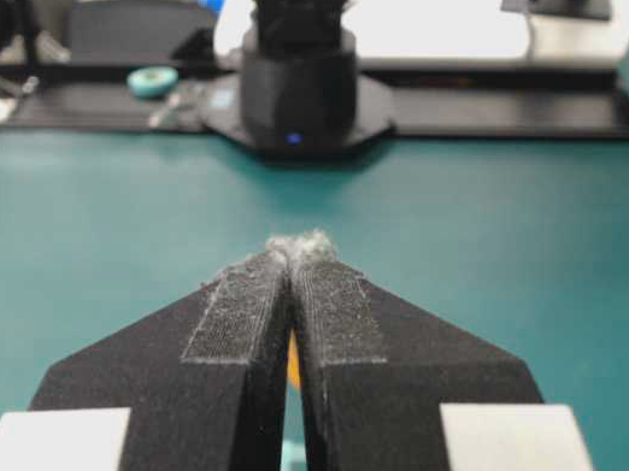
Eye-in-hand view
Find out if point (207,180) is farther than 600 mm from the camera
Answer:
yes
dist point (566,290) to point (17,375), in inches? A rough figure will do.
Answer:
~17 in
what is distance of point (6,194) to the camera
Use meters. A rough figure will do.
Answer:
~0.72 m
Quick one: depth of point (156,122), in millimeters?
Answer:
~833 mm
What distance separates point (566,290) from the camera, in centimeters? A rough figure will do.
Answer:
~63 cm
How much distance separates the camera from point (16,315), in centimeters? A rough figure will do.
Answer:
~58 cm
